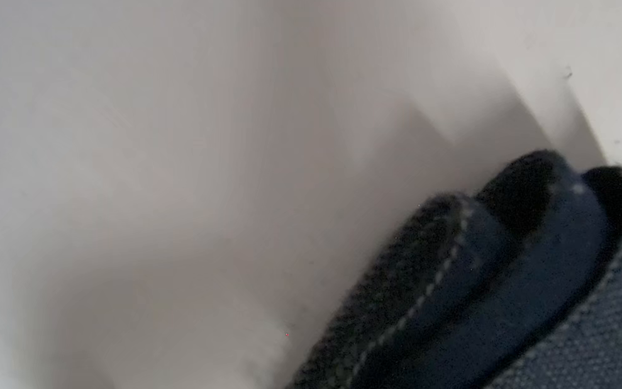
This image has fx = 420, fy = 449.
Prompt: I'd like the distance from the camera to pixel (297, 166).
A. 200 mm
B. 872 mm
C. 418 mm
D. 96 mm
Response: D

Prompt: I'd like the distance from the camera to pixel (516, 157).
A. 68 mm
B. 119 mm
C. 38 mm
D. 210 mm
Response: B

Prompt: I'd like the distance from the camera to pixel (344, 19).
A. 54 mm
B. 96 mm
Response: B

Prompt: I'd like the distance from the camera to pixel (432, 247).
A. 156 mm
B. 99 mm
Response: B

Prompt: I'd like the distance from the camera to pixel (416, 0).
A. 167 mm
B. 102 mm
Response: B

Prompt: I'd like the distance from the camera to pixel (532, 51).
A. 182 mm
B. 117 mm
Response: B

